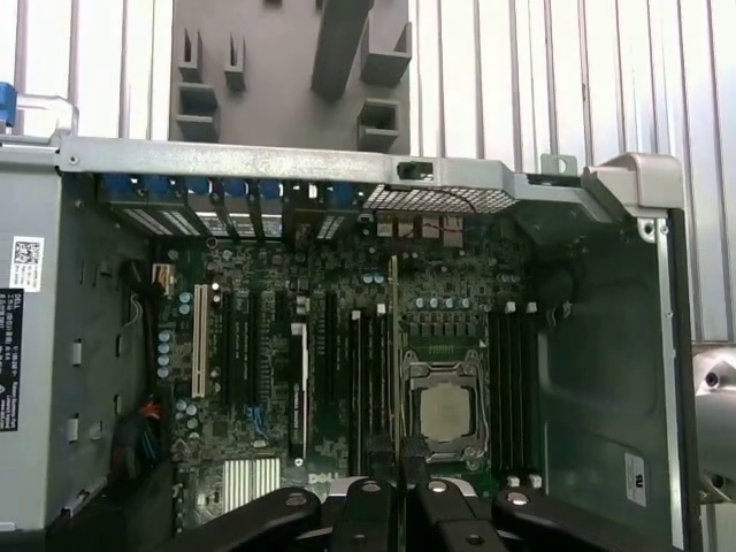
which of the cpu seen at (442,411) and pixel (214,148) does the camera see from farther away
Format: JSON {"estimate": "cpu seen at (442,411)"}
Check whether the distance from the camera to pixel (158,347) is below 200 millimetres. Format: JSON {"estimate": false}
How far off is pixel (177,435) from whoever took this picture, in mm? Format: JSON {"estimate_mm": 349}
